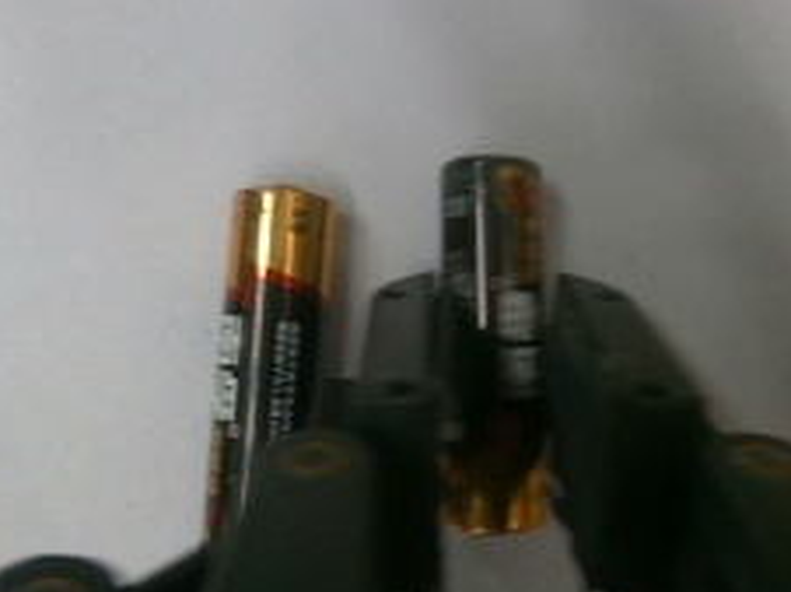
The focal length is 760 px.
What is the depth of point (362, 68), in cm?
11.4
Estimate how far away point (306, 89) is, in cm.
11.4
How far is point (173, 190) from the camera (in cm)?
11.3
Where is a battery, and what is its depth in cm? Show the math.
Position in the image: (278, 274)
Edges: (219, 360), (316, 372)
Size in the image = sqrt((316 - 219)^2 + (372 - 360)^2) = 98 px
Real size ≈ 1.3 cm
Distance from the camera = focal length * real size / size in the image = 760 * 1.3 / 98 = 10.1 cm
